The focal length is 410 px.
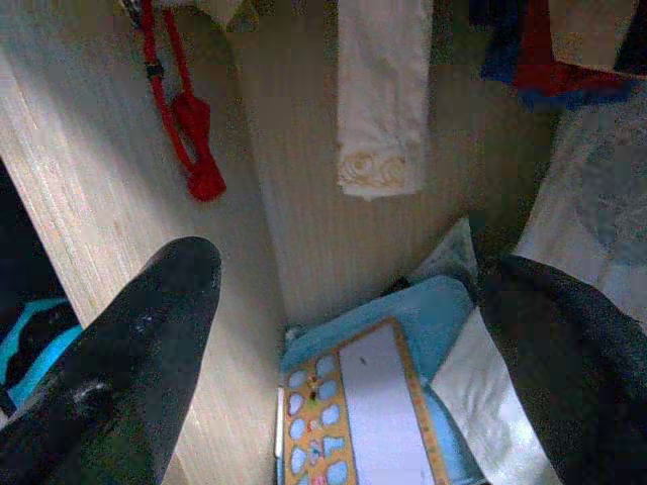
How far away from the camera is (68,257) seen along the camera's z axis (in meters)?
0.249

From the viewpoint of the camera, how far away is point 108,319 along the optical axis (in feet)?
0.211

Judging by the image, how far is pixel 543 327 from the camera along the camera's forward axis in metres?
0.077

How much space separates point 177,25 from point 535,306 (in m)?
0.380

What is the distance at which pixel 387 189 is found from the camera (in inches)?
14.10

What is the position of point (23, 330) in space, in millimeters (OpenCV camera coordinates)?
(-291, 84, 398)

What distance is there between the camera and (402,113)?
0.346 m

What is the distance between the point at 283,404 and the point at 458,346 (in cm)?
25.9

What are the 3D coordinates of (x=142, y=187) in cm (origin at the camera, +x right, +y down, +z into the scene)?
(-13.2, -4.1, 29.7)

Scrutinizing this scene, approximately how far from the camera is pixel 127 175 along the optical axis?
28.3 centimetres

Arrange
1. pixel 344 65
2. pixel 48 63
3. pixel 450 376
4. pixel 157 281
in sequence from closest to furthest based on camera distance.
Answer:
pixel 157 281 → pixel 48 63 → pixel 344 65 → pixel 450 376

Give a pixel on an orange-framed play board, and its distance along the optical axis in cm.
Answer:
(358, 423), 48.3 cm

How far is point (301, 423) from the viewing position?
53.6 centimetres

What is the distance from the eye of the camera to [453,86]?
503 millimetres

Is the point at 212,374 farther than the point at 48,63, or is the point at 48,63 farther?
the point at 212,374

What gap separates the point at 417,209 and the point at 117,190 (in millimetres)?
410

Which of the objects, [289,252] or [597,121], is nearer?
[597,121]

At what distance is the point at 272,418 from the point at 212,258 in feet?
1.664
